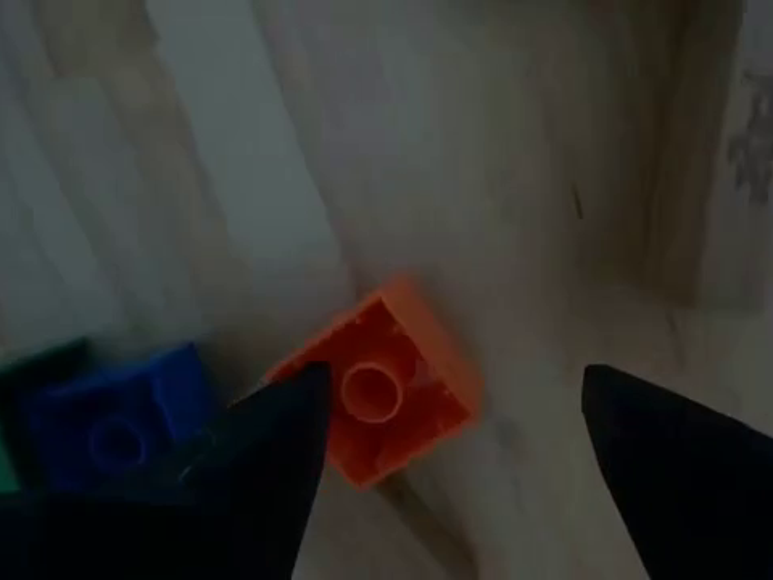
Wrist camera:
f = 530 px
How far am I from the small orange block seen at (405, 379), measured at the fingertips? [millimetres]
14 mm
